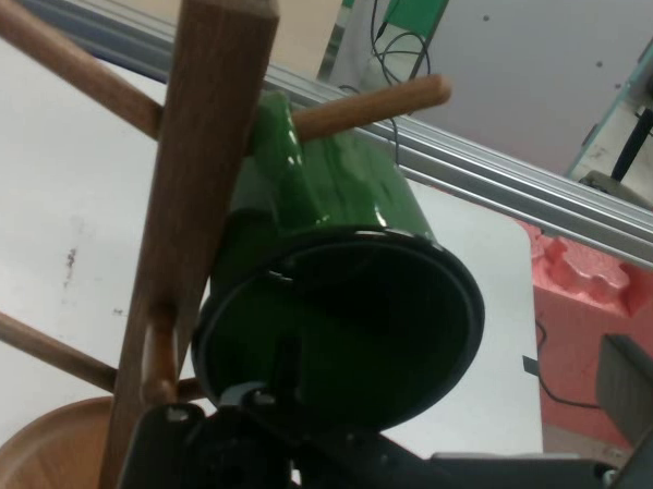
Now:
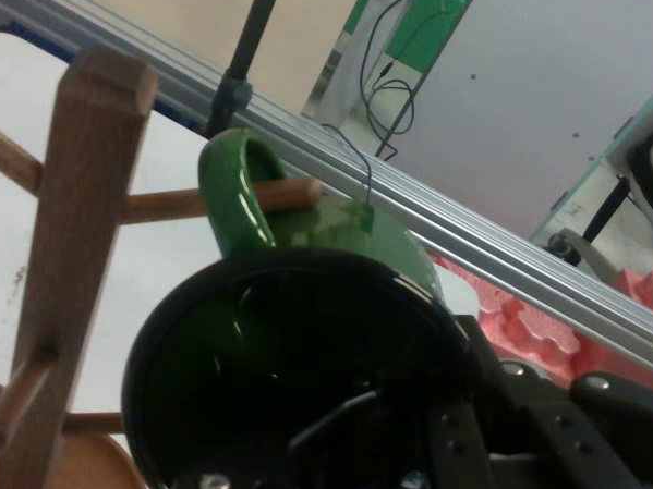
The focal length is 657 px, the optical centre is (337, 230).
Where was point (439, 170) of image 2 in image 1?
[462, 120]
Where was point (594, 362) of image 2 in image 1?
[646, 294]
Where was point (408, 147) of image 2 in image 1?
hidden
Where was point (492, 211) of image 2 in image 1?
[520, 155]
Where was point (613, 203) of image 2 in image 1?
[636, 140]
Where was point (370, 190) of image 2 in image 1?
[397, 146]
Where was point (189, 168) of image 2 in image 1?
hidden
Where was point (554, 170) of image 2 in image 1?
[580, 103]
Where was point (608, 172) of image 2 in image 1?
[627, 112]
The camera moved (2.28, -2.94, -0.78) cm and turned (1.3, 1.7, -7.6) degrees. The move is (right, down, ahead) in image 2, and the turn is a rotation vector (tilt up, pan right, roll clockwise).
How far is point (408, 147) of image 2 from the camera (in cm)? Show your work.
In image 1: hidden, so can't triangulate
Depth by eye ≈ 107.0 cm
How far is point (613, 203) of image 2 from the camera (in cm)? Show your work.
In image 1: (636, 140)
Lens distortion: small
Corrected for the turn = (636, 140) rotated by (-1.3, -1.7, 7.6) degrees = (620, 195)
Disparity in y = 195 - 203 = -8 px, too small to triangulate
Depth by eye ≈ 180.2 cm
